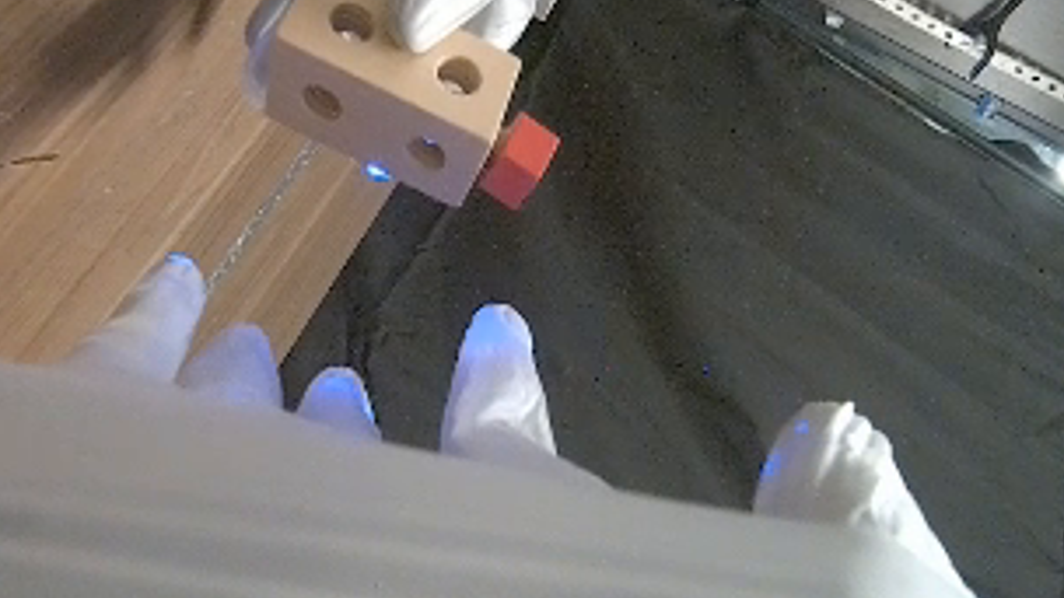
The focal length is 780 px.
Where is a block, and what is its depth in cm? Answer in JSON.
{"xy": [390, 78], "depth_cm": 20.4}
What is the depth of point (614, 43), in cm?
102.3
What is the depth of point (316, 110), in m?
0.216
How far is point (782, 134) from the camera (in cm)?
101.1
